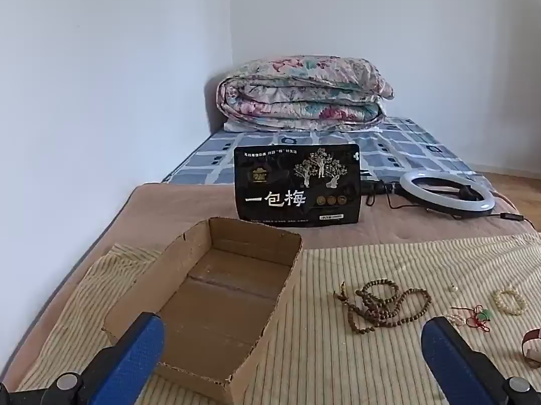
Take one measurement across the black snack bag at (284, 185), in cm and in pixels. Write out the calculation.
True span ≈ 23.4 cm
Edges: (234, 186), (359, 184)
Span in the image = √((359 − 234)² + (186 − 184)²) = 125 px
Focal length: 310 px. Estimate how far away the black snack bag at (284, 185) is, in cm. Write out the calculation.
Distance from the camera = focal length × true span / span in the image = 310 × 23.4 / 125 = 58.0 cm
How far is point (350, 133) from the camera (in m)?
1.267
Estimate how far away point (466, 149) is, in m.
1.749
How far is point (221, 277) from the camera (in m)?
0.450
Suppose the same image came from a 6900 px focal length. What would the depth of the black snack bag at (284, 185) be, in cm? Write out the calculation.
Distance from the camera = focal length × true span / span in the image = 6900 × 23.4 / 125 = 1291.7 cm
